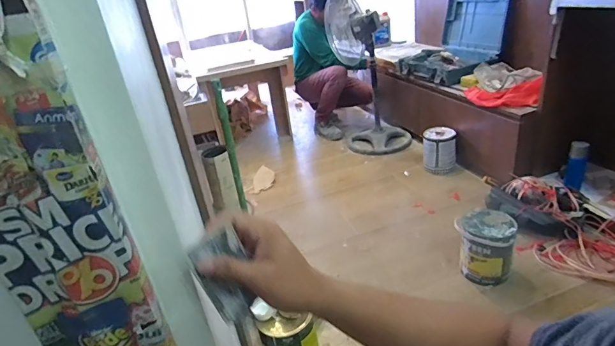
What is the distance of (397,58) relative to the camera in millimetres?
2453

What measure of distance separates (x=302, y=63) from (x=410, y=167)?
3.581 ft

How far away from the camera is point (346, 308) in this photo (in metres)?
0.420

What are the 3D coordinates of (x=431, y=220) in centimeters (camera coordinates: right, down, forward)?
(53.5, 20.5, 167.4)

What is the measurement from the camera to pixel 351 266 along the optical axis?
1.579m

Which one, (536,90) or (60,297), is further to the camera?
(536,90)

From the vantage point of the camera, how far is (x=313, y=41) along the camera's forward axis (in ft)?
8.396

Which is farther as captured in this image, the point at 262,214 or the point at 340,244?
the point at 262,214

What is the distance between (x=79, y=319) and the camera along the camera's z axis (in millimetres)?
358

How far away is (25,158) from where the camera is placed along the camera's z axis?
28.8 centimetres

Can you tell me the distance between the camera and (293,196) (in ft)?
6.997

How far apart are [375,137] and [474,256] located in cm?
129.3

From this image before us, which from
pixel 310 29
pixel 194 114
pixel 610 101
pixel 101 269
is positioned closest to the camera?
pixel 101 269

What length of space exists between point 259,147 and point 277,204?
975 millimetres

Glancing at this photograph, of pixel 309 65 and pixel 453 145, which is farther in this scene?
pixel 309 65

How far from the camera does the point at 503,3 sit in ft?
6.723

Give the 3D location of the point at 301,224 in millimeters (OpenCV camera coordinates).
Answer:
(-30, 250, 1892)

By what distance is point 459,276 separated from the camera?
1.393 meters

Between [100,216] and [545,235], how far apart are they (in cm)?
159.3

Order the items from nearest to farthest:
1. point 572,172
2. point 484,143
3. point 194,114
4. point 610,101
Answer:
point 610,101
point 572,172
point 484,143
point 194,114

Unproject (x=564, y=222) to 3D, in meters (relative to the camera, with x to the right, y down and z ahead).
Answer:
(0.958, 0.184, 1.448)

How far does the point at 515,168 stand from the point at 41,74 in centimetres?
193.3

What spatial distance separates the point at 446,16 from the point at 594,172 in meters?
1.307
